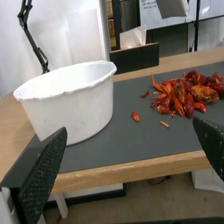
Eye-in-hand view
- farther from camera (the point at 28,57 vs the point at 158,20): The point at 158,20
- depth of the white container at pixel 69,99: 11.5 inches
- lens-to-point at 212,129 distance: 3.5 inches
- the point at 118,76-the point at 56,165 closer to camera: The point at 56,165
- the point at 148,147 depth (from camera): 10.6 inches
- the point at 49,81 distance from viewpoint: 18.2 inches
